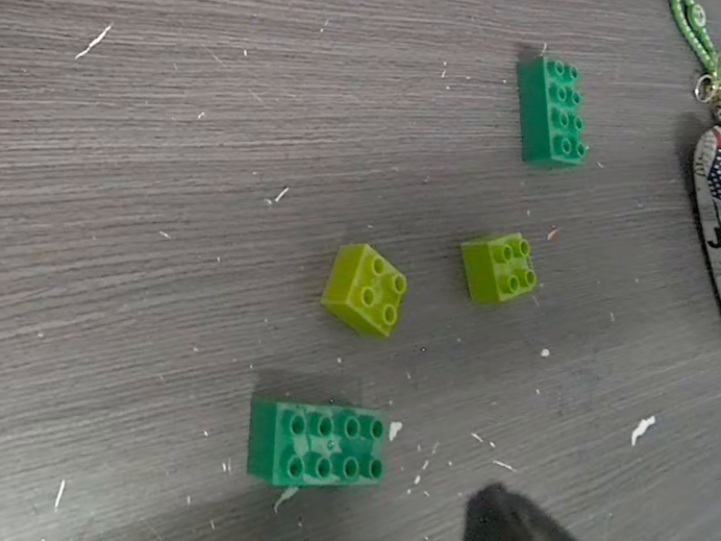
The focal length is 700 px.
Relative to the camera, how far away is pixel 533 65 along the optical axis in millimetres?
493

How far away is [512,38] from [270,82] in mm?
215

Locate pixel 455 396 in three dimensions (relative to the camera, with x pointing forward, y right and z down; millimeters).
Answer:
(435, 46, 62)

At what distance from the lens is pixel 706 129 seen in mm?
685

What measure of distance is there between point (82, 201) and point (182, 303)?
6.3cm

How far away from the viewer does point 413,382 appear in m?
0.41

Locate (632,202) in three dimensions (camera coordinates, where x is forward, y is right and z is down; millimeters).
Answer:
(589, 187, -52)

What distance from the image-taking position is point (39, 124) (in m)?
0.26

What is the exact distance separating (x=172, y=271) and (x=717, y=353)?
492mm

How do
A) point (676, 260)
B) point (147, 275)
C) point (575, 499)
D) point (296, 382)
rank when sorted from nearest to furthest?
point (147, 275), point (296, 382), point (575, 499), point (676, 260)

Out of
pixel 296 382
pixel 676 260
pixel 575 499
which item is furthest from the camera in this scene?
pixel 676 260

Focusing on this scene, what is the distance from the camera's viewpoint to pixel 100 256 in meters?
0.28

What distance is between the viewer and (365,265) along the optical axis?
364mm

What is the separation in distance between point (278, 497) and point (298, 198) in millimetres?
131

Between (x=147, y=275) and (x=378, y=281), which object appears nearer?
(x=147, y=275)

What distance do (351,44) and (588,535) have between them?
0.32 metres

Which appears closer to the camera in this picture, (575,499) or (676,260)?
(575,499)

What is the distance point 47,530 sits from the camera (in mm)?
261

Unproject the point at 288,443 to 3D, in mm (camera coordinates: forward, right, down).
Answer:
(325, -34, 69)

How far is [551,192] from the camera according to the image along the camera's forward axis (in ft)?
1.70

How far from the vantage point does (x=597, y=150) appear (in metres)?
0.56

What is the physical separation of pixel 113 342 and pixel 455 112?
25.9 cm
